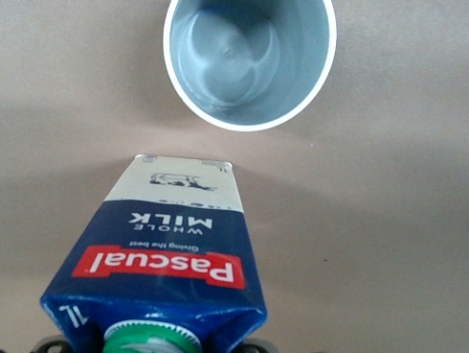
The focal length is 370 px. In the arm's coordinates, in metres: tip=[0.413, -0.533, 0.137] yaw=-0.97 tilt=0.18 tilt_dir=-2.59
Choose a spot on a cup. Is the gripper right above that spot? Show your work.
Cup: pixel (250, 41)
Spot straight below the gripper: (174, 221)
Error right in the picture: about 0.057 m
Error up in the picture: about 0.134 m
Picture right, in the arm's axes = (cos(yaw), sin(yaw)) = (cos(-0.97), sin(-0.97)) = (0.565, -0.825)
Picture up, in the arm's axes = (-sin(yaw), cos(yaw)) = (0.825, 0.565)
Move = error right * picture right + error up * picture up = 0.057 * (0.565, -0.825) + 0.134 * (0.825, 0.565) = (0.143, 0.029) m
Target = tip + move = (0.413, -0.533) + (0.143, 0.029) = (0.556, -0.504) m
Length of the move = sqrt(0.143^2 + 0.029^2) = 0.146 m
Lined up (within 0.02 m)? 0.146 >= 0.02, so no
